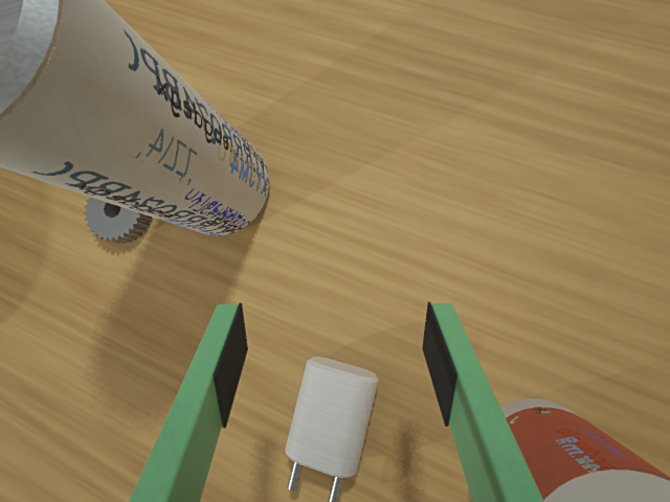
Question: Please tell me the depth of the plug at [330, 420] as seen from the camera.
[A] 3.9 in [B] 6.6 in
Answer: B

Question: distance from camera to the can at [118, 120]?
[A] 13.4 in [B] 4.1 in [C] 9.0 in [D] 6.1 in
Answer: B

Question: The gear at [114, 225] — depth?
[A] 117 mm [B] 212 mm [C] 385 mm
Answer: B

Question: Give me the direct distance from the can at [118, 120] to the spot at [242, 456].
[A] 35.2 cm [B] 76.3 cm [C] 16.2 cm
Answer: C

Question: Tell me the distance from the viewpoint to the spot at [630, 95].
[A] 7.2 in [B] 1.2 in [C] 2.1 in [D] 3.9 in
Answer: A

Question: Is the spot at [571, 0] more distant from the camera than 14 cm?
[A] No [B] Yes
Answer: B

